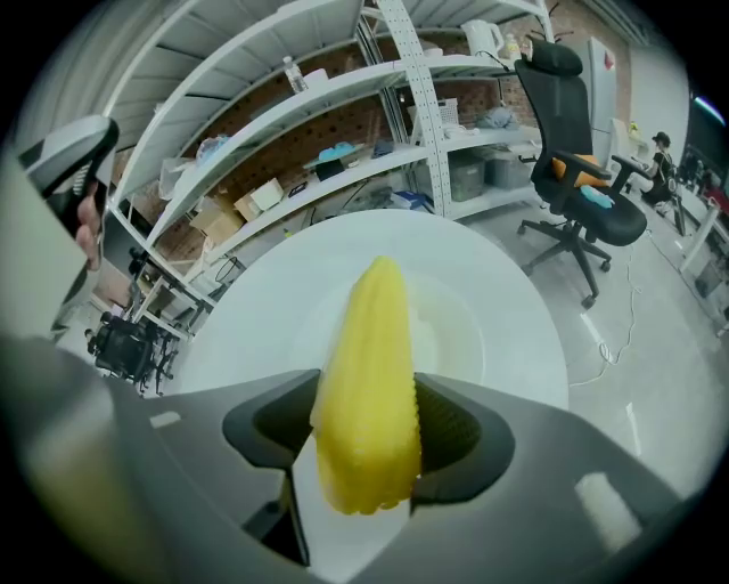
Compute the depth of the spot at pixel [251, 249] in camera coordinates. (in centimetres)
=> 160 centimeters.
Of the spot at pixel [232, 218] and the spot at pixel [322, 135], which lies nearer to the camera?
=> The spot at pixel [232, 218].
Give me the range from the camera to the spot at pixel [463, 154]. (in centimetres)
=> 86 centimeters.
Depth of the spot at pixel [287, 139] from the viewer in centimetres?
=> 96 centimeters.
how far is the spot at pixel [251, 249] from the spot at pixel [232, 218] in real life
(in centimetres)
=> 84 centimeters.
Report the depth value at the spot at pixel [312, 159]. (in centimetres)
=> 112 centimeters.
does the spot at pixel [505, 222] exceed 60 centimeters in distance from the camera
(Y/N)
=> Y.
